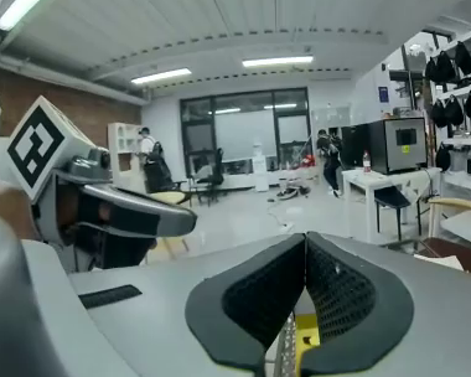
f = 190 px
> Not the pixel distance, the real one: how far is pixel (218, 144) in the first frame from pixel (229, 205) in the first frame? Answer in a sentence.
Measured in 3D, the distance from pixel (218, 144) in the first frame to pixel (229, 205) in the first frame is 1.65 metres.
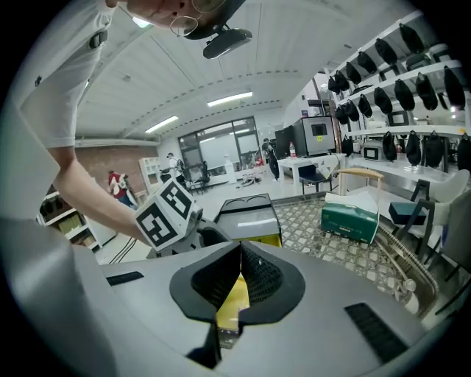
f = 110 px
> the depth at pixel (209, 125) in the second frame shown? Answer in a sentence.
In camera coordinates, pixel (209, 125) in the second frame shown has a depth of 3.93 metres.
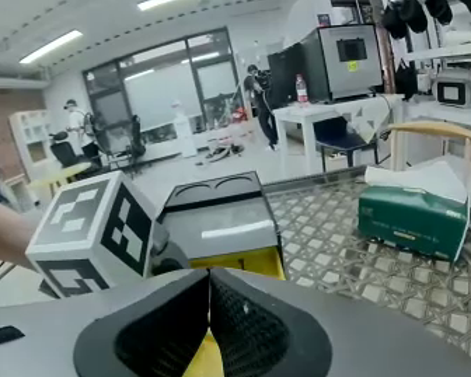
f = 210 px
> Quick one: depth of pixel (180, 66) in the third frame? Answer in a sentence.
Measured from the camera, pixel (180, 66) in the third frame is 3.73 metres away.
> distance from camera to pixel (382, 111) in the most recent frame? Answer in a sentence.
Relative to the camera, pixel (382, 111) in the most recent frame sits at a depth of 1.18 metres.
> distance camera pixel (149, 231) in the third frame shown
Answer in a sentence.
The camera's distance to pixel (149, 231) in the third frame shown comes out to 0.17 metres.
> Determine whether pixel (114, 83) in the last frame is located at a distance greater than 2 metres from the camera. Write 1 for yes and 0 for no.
1
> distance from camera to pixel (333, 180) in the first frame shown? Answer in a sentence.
The estimated depth of pixel (333, 180) in the first frame shown from the camera is 3.10 metres.
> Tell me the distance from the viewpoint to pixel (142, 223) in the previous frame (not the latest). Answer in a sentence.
Pixel (142, 223) in the previous frame (not the latest) appears at a camera distance of 0.12 metres.
